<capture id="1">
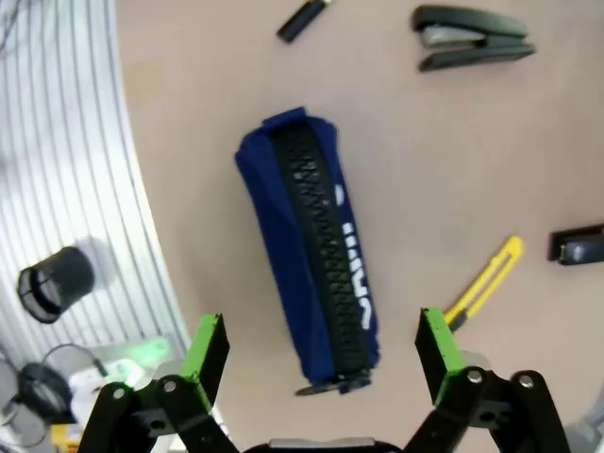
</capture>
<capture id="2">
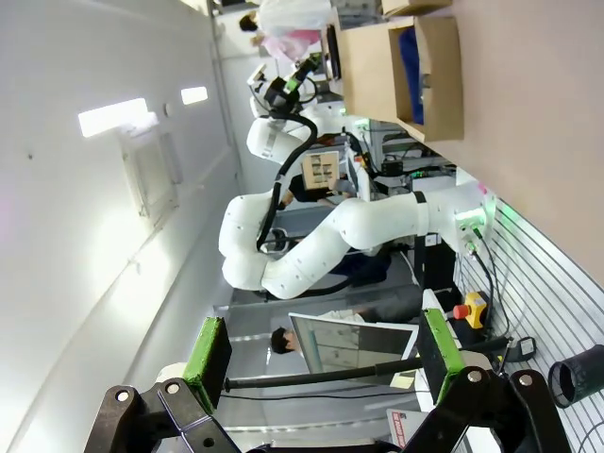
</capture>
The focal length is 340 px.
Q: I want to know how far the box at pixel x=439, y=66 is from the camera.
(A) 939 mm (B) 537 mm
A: B
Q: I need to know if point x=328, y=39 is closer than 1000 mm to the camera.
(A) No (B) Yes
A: A
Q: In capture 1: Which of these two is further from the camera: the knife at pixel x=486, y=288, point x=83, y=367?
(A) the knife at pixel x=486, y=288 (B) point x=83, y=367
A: B
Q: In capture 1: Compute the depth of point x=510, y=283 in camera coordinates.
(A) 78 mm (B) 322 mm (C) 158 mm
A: B
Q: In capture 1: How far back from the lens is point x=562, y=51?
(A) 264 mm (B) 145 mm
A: A
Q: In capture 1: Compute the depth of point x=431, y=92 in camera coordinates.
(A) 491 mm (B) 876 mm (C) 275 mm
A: C
